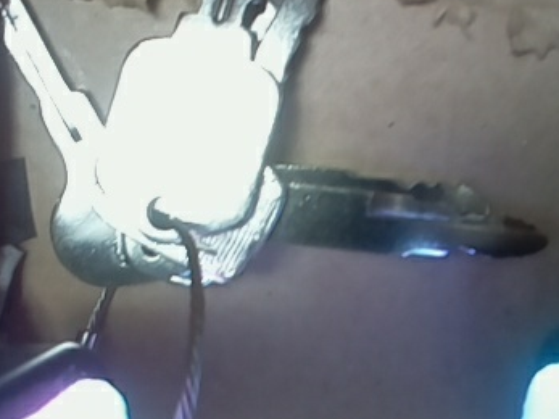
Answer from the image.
Input: Give the 3D distance separating point (91, 70) and point (482, 184).
A: 4.2 inches B: 2.4 inches
Output: B
Input: Could you tell me how far apart point (168, 174) and point (55, 203) really are? Report lengths in inches.
Output: 0.9 inches
Input: Tell me how far into the scene point (55, 203) sits, measured from the camera.
A: 5.7 inches B: 3.4 inches
Output: B
Input: For this image, determine the depth of point (313, 252).
A: 3.3 inches B: 1.8 inches
Output: A
Input: What depth does the camera see point (168, 174) at?
A: 6.0 inches B: 3.1 inches C: 11.8 inches
Output: B
Input: In this picture, how far from the camera is point (459, 236)?
A: 3.1 inches B: 1.4 inches C: 0.7 inches D: 6.5 inches
Output: A
Input: What depth would a depth sensor at the camera report for point (398, 103)?
A: 1.4 inches B: 3.0 inches
Output: B
